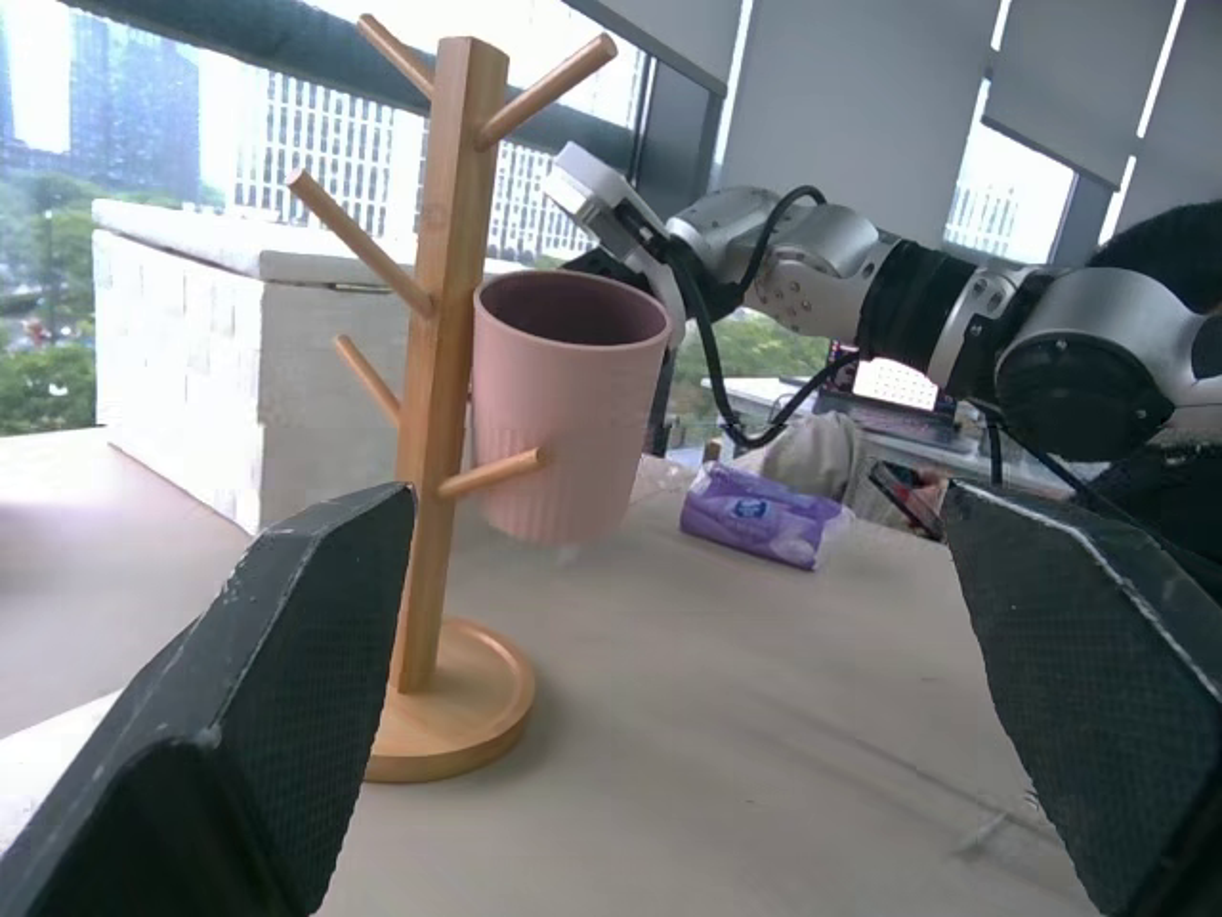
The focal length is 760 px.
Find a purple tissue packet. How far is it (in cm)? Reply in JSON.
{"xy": [745, 511], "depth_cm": 62.5}
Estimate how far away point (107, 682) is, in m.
0.314
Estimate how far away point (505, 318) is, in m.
0.317
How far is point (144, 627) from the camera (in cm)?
35.6
